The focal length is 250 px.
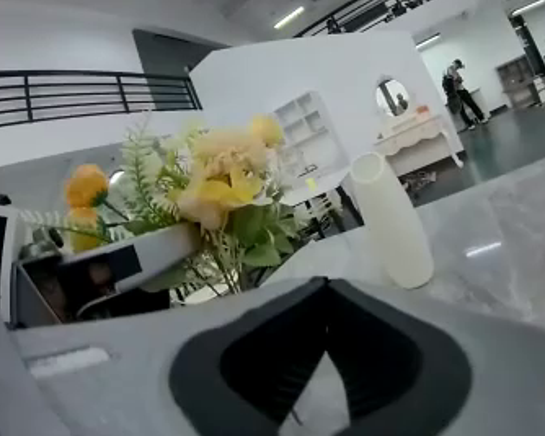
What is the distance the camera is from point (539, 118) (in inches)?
91.14

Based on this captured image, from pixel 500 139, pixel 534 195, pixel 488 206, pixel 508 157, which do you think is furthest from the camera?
pixel 500 139

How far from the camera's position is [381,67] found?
9.508ft

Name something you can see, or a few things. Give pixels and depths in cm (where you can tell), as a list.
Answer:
- bouquet (190, 180)
- vase (387, 219): 31.8 cm

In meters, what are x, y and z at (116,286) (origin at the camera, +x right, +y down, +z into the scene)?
(-0.101, 0.047, 0.157)

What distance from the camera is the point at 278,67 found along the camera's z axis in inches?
141.95

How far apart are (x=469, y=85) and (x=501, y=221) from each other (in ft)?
19.530

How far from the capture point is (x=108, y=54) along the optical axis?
376.7 centimetres

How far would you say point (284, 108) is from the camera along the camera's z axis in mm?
3799

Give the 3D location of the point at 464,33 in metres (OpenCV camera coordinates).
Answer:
(4.127, -3.908, 3.349)

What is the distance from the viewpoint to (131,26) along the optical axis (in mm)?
4069

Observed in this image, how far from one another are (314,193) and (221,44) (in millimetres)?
6782

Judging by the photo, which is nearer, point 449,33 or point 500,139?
point 500,139

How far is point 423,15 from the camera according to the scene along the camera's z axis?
3194 mm

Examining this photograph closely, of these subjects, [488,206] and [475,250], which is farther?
[488,206]

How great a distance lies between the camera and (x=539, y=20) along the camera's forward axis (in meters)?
2.970

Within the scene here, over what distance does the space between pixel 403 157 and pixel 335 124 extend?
117.6 centimetres

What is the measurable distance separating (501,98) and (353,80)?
3.897 m
